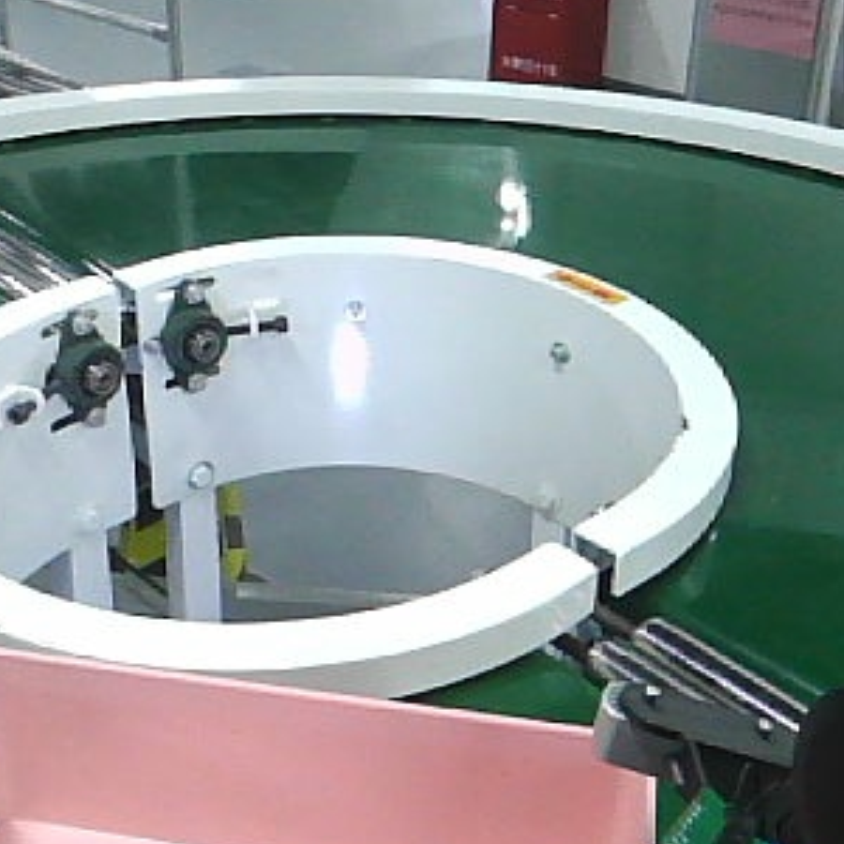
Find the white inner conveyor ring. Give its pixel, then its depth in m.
(285, 462), 1.350 m
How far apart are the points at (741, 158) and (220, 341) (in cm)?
70.4
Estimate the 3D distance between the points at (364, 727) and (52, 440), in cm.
61.7
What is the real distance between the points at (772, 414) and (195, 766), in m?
0.596
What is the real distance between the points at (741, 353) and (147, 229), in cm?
60.9
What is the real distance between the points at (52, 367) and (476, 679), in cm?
51.5
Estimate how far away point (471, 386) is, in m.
1.288
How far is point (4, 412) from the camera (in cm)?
111.5
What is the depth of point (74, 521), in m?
1.222
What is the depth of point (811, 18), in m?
3.214
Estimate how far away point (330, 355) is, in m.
1.305
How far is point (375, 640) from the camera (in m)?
0.767
